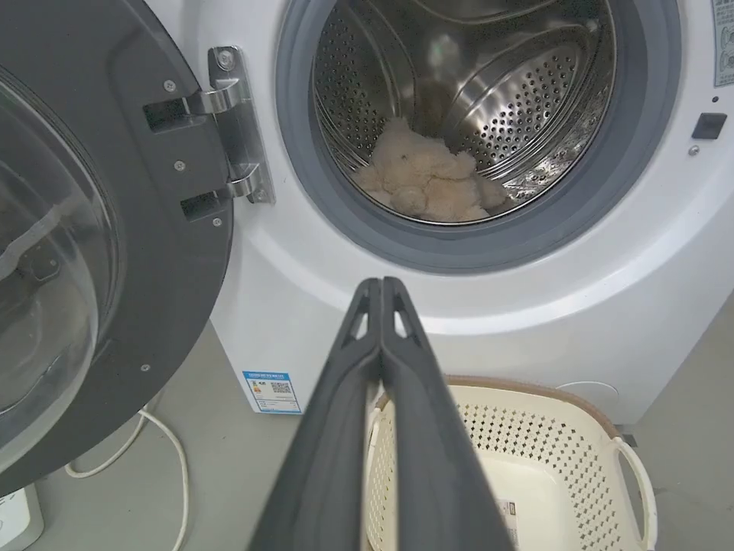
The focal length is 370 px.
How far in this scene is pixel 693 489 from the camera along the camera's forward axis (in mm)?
505

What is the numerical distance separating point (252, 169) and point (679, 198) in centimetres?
42.3

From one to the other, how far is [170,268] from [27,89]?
0.512ft

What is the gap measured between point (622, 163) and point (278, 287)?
1.263ft

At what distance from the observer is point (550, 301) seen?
1.442 ft

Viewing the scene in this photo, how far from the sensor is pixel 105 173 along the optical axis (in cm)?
28.9

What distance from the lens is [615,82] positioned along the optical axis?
33.5 centimetres

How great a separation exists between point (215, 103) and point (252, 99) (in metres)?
0.040

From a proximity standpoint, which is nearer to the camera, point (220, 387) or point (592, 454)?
point (592, 454)

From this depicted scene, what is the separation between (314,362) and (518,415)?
0.982 ft

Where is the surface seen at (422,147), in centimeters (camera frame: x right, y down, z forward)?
(8.6, -20.2, 59.7)

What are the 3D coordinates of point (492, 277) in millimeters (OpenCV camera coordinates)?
(145, 2, 434)

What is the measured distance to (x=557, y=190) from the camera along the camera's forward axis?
415 millimetres

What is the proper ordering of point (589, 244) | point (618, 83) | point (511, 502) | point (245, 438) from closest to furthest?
1. point (618, 83)
2. point (589, 244)
3. point (511, 502)
4. point (245, 438)

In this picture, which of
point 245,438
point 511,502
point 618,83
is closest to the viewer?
point 618,83

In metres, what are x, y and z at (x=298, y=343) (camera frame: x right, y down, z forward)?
(-0.094, 0.092, 0.515)

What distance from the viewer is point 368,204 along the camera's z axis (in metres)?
0.483

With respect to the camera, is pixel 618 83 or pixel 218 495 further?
pixel 218 495

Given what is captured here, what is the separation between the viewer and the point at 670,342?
44.0 cm

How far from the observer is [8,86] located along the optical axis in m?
0.243

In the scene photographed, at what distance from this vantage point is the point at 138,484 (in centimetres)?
59.4

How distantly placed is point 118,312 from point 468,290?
354 millimetres

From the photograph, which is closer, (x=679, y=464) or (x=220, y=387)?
(x=679, y=464)
